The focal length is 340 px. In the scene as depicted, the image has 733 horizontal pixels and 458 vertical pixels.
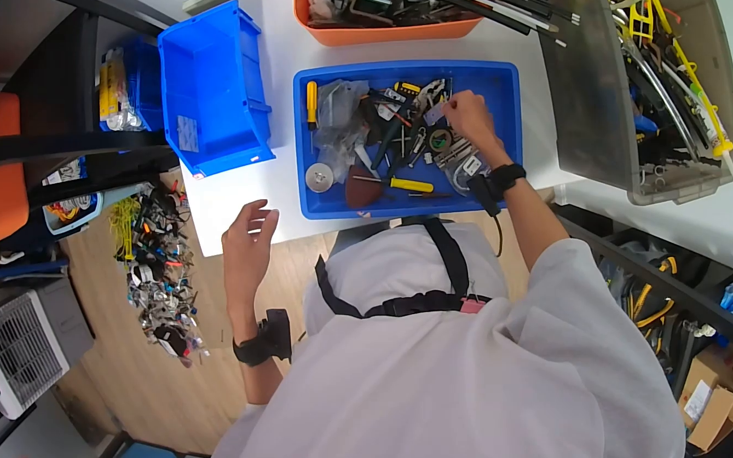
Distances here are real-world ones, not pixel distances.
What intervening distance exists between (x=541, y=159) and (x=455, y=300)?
17.93 inches

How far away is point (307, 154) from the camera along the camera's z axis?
64.3 cm

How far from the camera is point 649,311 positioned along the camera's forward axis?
0.843 meters

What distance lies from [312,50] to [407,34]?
202 mm

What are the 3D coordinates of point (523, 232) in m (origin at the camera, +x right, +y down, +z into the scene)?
(0.221, 0.007, 0.439)

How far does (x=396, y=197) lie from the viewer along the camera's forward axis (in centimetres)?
69.3

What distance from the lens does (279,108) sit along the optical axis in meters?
0.678

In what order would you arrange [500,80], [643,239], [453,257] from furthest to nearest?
[643,239]
[500,80]
[453,257]

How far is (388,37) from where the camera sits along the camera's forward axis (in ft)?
1.873

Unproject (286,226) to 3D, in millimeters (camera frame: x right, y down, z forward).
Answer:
(-178, -5, 737)

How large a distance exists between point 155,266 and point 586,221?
211.1cm

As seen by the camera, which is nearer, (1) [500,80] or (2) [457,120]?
(2) [457,120]

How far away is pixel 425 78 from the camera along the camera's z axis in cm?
62.4

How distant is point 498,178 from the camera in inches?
18.75

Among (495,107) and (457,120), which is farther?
(495,107)

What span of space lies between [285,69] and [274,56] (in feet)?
0.150

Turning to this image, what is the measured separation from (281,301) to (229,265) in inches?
50.19

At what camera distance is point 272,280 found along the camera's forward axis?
1.598m

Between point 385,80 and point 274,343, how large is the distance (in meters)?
0.519

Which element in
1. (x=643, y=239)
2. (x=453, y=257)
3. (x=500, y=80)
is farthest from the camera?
(x=643, y=239)

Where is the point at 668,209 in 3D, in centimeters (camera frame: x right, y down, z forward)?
(79.5, -3.9, 62.5)

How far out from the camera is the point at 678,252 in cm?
77.6
